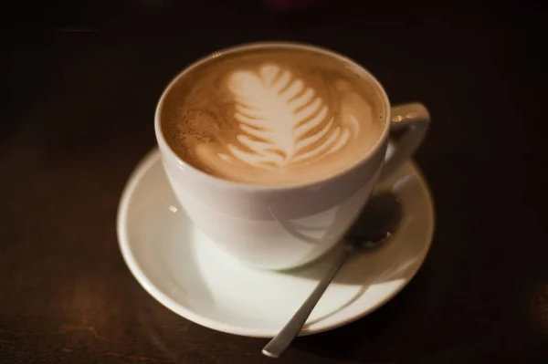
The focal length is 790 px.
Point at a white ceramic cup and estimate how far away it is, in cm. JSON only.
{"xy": [291, 206], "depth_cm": 31.9}
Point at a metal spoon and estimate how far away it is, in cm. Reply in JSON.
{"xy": [353, 242], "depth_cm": 37.0}
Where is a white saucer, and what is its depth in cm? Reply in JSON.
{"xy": [249, 287], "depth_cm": 35.5}
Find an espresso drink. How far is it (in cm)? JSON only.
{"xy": [273, 116], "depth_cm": 36.1}
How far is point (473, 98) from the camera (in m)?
0.494
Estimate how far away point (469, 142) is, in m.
0.451
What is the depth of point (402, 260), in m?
0.351
